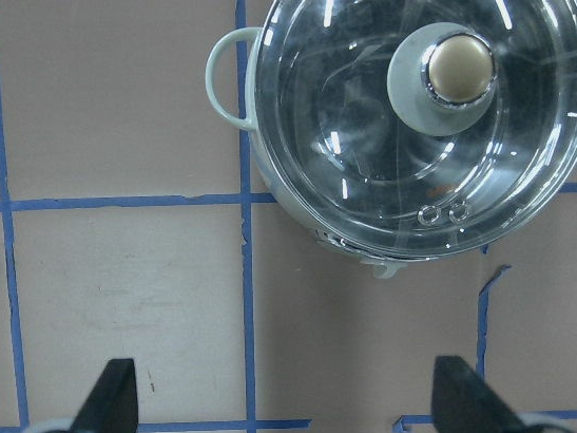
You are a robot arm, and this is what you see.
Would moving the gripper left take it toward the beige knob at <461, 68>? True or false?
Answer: False
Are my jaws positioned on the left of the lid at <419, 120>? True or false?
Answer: True
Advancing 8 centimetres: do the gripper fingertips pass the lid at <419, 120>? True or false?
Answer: False
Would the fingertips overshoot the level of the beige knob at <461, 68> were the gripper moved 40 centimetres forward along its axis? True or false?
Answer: True
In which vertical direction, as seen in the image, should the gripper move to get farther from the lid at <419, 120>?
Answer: Down
